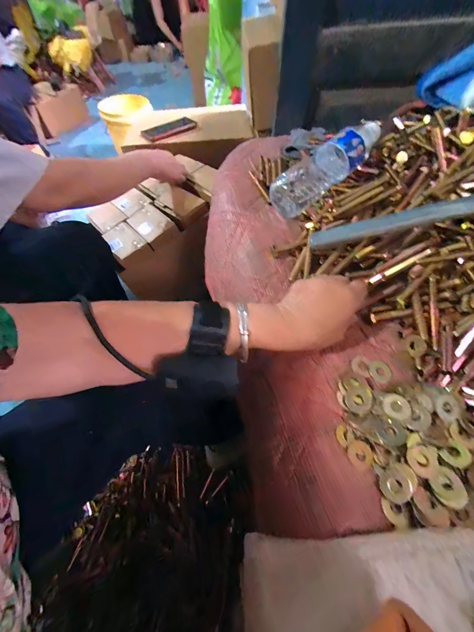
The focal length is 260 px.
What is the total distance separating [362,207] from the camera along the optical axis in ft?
1.342

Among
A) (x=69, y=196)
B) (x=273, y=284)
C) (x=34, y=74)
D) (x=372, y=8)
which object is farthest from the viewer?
(x=34, y=74)

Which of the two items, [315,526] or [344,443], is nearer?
[315,526]

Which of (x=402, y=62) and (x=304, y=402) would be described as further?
(x=402, y=62)

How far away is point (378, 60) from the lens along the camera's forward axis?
0.575 m

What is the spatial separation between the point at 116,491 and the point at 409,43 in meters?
1.154

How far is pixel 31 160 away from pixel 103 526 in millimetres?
700

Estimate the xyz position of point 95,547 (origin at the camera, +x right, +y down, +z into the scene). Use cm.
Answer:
(-28.9, 47.2, 53.5)

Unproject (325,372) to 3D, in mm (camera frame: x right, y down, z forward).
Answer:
(100, 64, 296)

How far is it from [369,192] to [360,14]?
1.469 ft

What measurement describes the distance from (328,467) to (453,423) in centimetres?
12.9

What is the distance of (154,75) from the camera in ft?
5.956

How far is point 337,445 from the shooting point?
0.251 m

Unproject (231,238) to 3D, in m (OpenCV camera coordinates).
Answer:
(-0.008, -0.125, 0.423)

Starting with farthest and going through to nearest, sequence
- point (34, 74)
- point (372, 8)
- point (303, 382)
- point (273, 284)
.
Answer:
point (34, 74), point (372, 8), point (273, 284), point (303, 382)

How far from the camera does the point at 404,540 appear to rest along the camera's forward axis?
20.6 centimetres

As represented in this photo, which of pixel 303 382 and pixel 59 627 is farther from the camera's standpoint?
pixel 59 627

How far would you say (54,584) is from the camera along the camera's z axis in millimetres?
483

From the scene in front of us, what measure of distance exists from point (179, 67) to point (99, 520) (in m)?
2.423

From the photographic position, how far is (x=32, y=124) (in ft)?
4.664

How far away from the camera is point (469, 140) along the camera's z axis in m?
0.363

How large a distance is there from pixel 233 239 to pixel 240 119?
72.2 cm

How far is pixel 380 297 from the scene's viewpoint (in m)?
0.342
